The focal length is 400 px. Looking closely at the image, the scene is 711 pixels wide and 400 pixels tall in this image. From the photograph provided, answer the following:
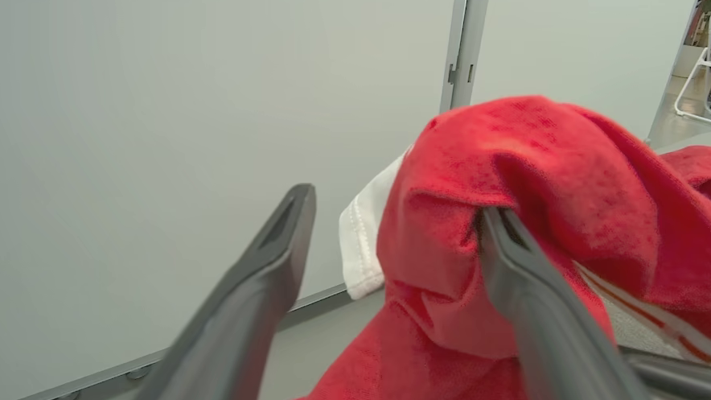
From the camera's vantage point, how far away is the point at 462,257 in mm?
98

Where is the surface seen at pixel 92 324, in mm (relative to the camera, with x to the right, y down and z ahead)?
(-353, 167, 550)

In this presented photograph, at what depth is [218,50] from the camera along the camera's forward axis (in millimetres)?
480

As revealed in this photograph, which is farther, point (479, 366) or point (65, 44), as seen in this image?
point (65, 44)

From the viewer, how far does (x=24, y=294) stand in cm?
48.8

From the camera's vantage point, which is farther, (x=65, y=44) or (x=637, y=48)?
(x=637, y=48)

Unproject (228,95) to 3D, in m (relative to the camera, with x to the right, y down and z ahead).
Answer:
(-0.163, -0.137, 0.512)

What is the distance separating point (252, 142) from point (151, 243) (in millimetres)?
192

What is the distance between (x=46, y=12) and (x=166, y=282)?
365mm

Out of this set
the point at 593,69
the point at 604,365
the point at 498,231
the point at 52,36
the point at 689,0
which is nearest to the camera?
the point at 604,365

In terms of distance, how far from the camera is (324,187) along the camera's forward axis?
0.66 metres

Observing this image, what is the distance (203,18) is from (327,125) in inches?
8.93

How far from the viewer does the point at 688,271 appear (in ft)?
0.34

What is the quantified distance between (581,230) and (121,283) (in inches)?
23.35

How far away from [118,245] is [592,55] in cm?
106.6

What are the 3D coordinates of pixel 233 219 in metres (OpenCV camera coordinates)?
(-0.178, 0.028, 0.594)

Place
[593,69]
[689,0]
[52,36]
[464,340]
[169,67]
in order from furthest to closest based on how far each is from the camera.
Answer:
1. [689,0]
2. [593,69]
3. [169,67]
4. [52,36]
5. [464,340]

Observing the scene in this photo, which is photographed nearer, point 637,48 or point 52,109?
point 52,109

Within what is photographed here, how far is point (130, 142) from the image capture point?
1.565 ft

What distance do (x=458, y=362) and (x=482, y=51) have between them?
719mm

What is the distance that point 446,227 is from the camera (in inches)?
3.85

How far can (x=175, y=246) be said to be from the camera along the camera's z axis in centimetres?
56.5

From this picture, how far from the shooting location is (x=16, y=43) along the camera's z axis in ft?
1.25
